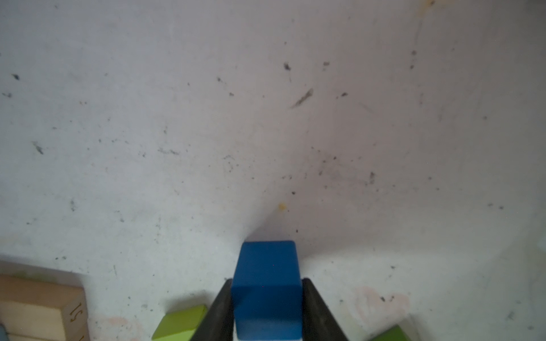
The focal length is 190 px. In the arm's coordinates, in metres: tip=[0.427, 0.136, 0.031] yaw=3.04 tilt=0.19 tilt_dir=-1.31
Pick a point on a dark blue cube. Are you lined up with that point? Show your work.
Dark blue cube: pixel (267, 283)
Where the gripper would land: (265, 290)
Offset right in the picture: about 0.001 m
Offset up in the picture: about 0.015 m
Picture right, in the arm's axes = (cos(yaw), sin(yaw)) = (cos(3.04), sin(3.04)) = (-0.995, 0.101)
Picture up, in the arm's axes = (-sin(yaw), cos(yaw)) = (-0.101, -0.995)
Move = offset right * picture right + offset up * picture up = 0.001 * (-0.995, 0.101) + 0.015 * (-0.101, -0.995) = (-0.003, -0.015) m
Target = tip + move = (0.427, 0.136) + (-0.003, -0.015) = (0.424, 0.121) m
Distance to move = sqrt((-0.003)^2 + (-0.015)^2) = 0.015 m
Lined up (within 0.02 m)? 0.015 < 0.02, so yes
